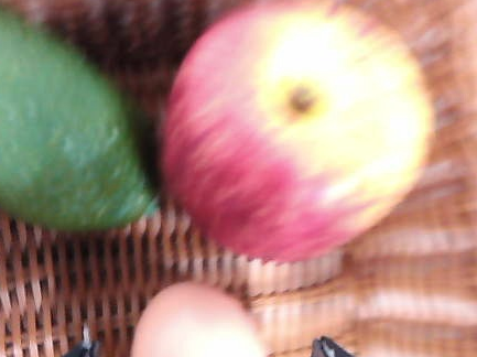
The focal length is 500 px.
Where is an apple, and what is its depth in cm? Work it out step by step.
Pixel: (300, 118)
Edge pixels: (169, 100), (423, 159)
Apparent span = √((423 − 169)² + (159 − 100)²) = 261 px
True span ≈ 6.6 cm
Depth = focal length × true span ÷ apparent span = 500 × 6.6 ÷ 261 = 12.6 cm
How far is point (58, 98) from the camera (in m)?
0.13
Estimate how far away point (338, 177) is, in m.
0.12
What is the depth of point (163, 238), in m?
0.18
